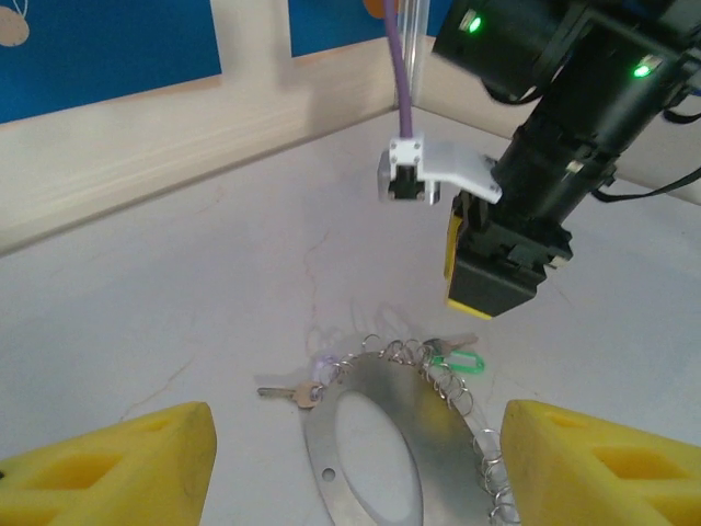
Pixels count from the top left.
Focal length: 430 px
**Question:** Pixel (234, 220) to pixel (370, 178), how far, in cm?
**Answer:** It's about 21.2cm.

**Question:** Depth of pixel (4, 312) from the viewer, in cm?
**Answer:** Maybe 42.6cm.

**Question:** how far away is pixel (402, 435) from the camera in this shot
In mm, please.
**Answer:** It's about 328mm away.

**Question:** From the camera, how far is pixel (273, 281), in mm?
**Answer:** 463mm or so.

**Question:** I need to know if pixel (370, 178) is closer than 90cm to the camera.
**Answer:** Yes.

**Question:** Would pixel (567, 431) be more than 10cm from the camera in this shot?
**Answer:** No.

